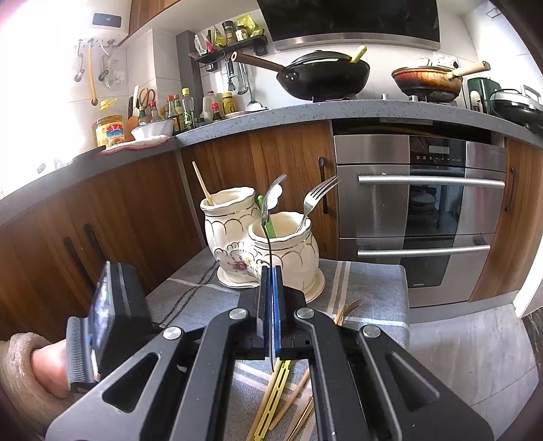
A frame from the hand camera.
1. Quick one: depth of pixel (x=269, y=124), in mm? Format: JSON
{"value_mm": 475}
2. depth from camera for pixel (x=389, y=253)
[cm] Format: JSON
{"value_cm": 50.9}
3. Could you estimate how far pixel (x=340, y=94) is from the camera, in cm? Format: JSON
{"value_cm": 60.4}
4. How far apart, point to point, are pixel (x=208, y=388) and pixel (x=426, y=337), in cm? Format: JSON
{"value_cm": 92.5}
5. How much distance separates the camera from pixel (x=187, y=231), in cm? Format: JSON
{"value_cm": 67.2}
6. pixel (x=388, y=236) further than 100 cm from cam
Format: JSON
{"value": false}
